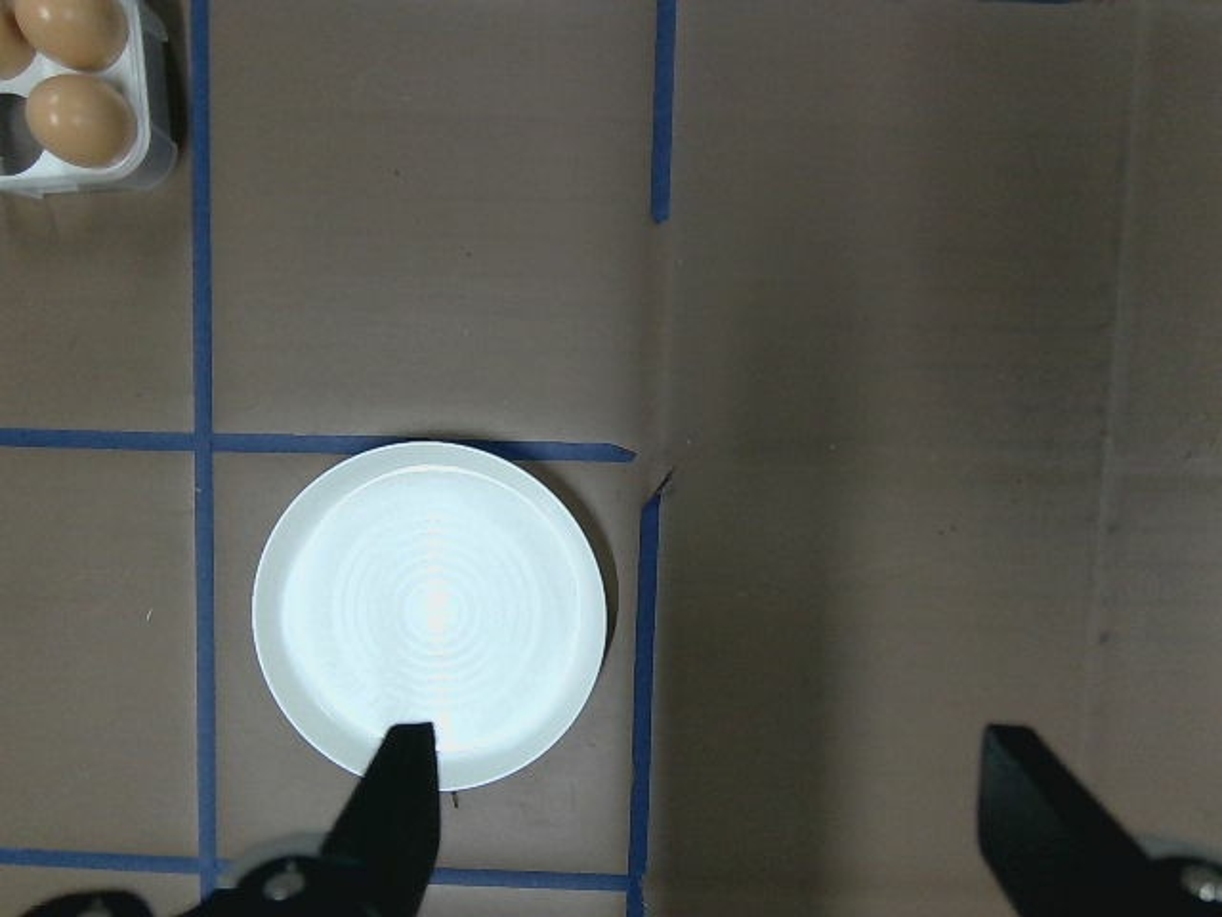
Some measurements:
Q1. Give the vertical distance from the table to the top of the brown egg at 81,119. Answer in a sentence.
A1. It reaches 57 millimetres.

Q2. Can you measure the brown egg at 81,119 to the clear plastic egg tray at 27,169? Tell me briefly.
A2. Just about 77 millimetres.

